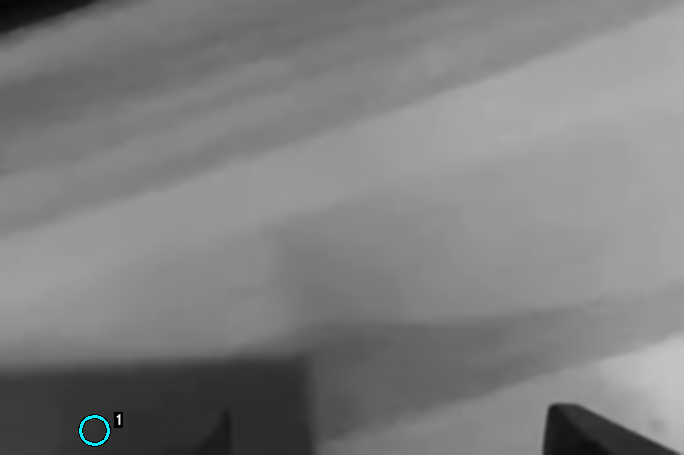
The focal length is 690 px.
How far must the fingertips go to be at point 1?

roughly 2.2 inches

